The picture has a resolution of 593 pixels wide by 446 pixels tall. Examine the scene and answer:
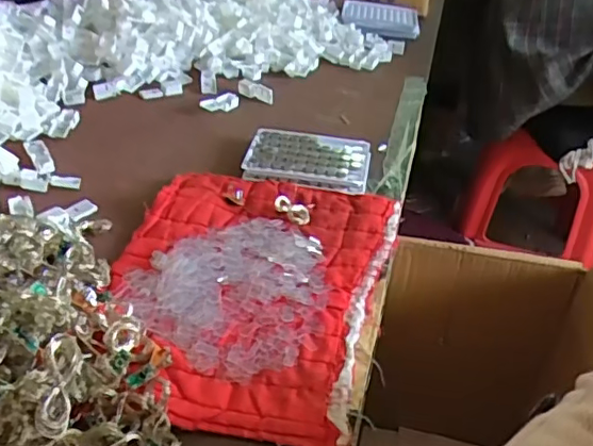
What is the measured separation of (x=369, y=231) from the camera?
1.846ft

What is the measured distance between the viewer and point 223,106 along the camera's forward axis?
0.77 metres

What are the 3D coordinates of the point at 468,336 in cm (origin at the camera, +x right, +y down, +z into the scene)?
(29.5, 19.5, 100.8)

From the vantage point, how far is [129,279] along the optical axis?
1.605ft

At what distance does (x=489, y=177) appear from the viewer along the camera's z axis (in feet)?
5.01

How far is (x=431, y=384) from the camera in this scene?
1069 mm

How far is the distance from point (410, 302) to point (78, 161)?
0.57 metres

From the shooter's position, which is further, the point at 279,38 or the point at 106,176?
the point at 279,38

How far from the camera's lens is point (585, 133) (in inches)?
49.38

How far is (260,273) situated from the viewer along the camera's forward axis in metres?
0.50

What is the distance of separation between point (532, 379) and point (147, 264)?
0.79 metres

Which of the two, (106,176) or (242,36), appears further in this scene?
(242,36)

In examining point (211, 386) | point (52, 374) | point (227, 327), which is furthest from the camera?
point (227, 327)

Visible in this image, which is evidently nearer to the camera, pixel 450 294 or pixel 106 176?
pixel 106 176

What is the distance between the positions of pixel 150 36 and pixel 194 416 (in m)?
0.63

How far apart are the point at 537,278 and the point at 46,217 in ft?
2.33

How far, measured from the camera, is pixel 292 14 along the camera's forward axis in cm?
100.8

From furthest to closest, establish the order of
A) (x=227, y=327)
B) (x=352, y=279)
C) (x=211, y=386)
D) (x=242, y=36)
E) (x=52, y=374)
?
(x=242, y=36) > (x=352, y=279) > (x=227, y=327) > (x=211, y=386) > (x=52, y=374)

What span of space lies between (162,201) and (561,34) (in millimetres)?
1022

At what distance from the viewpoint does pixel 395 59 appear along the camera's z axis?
0.98 metres

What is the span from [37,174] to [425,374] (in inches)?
29.27

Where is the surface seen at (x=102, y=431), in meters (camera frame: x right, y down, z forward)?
(-0.117, 0.126, 0.357)

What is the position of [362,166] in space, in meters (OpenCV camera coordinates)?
(0.072, -0.061, 0.647)
